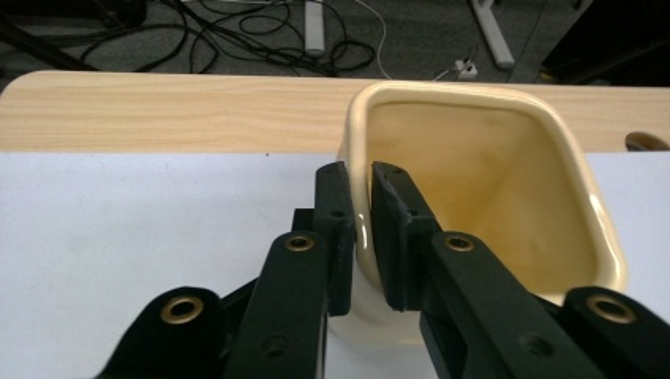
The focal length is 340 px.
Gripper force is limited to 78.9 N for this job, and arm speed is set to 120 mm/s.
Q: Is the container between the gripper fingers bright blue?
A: No, the container is cream or pale yellow, not bright blue.
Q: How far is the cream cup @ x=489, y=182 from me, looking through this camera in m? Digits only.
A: 0.182
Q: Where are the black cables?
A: The black cables are lying on the floor beyond the table.
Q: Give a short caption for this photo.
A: A black robotic gripper holds the rim of a cream container above a table.
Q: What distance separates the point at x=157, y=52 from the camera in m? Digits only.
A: 1.213
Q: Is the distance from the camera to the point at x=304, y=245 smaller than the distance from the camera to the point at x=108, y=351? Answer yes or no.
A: Yes.
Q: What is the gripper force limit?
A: The gripper force limit is 78.9 N.
